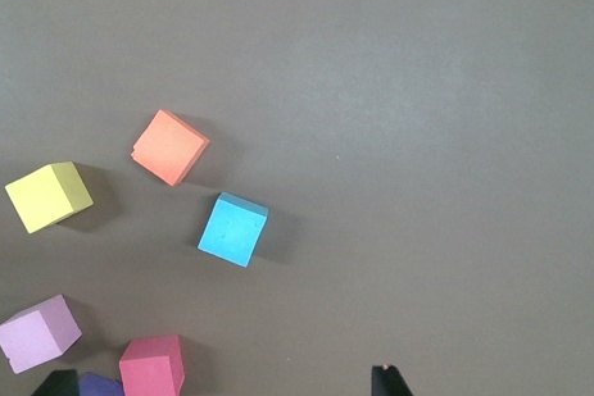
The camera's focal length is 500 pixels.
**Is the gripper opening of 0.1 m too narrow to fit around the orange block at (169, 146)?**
No

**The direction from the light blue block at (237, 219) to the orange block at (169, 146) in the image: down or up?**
Up

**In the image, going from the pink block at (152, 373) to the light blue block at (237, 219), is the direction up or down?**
Up

